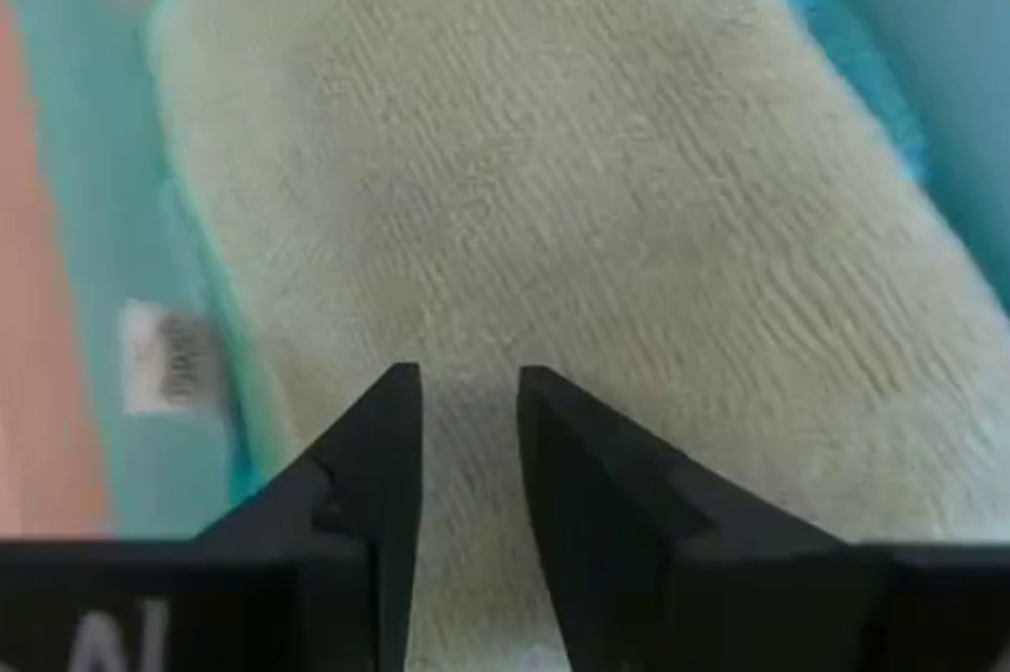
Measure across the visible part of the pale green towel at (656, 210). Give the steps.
True size ≈ 12.1 cm
Endpoints: (233, 332), (890, 144)
Size in the image = √((890 − 233)² + (332 − 144)²) = 683 px
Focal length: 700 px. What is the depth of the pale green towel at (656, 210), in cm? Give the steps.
Depth = focal length × true size / size in the image = 700 × 12.1 / 683 = 12.4 cm
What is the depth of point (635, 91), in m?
0.114
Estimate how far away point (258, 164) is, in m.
0.142
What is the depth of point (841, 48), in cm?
14.2
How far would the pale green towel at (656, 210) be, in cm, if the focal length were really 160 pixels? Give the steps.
Depth = focal length × true size / size in the image = 160 × 12.1 / 683 = 2.8 cm
